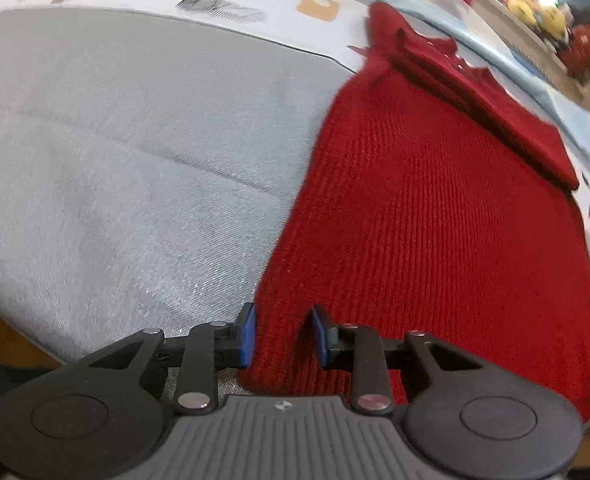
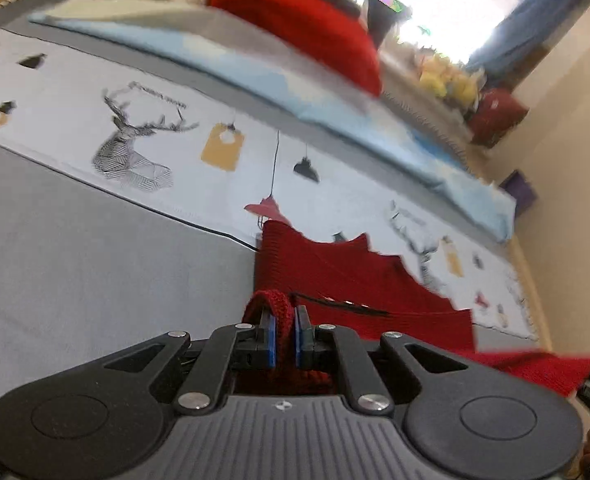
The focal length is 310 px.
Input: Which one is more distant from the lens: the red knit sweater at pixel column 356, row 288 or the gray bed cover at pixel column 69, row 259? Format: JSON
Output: {"answer": "red knit sweater"}
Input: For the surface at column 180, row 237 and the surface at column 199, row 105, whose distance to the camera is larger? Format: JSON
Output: {"answer": "surface at column 199, row 105"}
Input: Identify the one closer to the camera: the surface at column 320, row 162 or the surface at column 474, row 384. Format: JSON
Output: {"answer": "surface at column 474, row 384"}
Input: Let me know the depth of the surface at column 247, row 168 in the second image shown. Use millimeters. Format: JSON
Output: {"answer_mm": 489}
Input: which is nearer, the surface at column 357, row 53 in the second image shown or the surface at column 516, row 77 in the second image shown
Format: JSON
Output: {"answer": "surface at column 357, row 53 in the second image shown"}
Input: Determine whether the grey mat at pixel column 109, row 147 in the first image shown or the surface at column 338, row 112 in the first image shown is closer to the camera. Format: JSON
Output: {"answer": "grey mat at pixel column 109, row 147 in the first image shown"}
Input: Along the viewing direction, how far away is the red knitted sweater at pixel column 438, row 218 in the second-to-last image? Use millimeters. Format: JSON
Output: {"answer_mm": 230}
